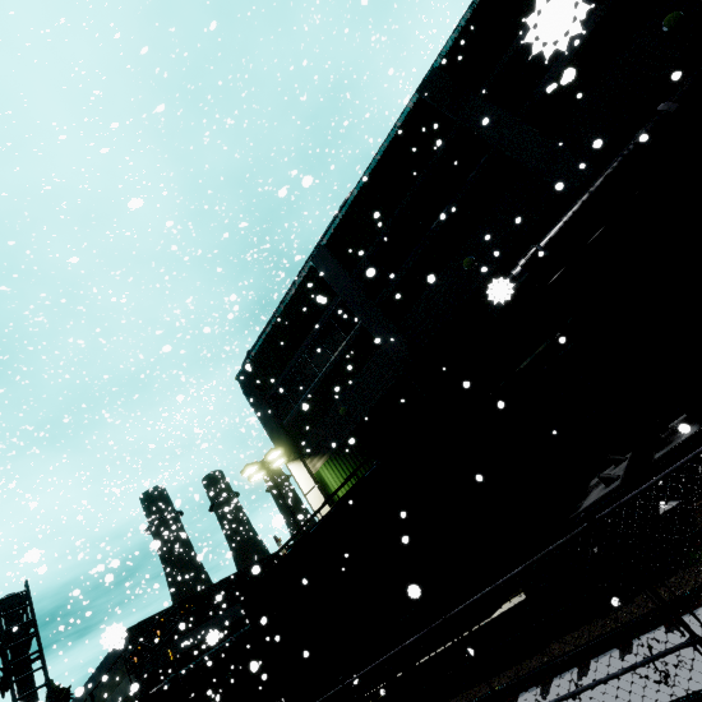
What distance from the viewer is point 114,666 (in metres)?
32.9

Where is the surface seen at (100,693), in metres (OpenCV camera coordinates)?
(-20.97, 28.61, 34.62)

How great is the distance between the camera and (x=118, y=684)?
3248cm

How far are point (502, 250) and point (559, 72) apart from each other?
5.59 m

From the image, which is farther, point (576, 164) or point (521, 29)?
point (521, 29)

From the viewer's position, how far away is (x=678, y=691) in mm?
4567

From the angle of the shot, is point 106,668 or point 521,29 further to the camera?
point 106,668

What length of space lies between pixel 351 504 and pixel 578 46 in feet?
49.6

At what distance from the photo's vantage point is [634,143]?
10133 millimetres

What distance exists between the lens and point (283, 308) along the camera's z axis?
20312 mm

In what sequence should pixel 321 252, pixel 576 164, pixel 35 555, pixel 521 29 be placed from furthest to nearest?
pixel 321 252 > pixel 521 29 > pixel 576 164 > pixel 35 555

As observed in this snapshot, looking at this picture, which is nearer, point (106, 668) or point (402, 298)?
point (402, 298)

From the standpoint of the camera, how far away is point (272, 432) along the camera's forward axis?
67.5 feet

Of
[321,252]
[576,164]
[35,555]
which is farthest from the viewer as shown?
[321,252]

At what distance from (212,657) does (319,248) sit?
107ft

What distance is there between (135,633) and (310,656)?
27.0 m

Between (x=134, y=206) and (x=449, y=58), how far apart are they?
595 inches

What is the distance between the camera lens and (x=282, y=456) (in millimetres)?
20130

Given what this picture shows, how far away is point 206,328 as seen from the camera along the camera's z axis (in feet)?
28.7

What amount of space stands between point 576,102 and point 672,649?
14.0 metres

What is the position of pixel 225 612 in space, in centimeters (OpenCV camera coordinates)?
(-1096, 2272, 3598)

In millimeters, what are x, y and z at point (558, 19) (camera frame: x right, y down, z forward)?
(525, -839, 1020)

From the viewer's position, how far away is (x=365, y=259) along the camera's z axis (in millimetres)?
17197
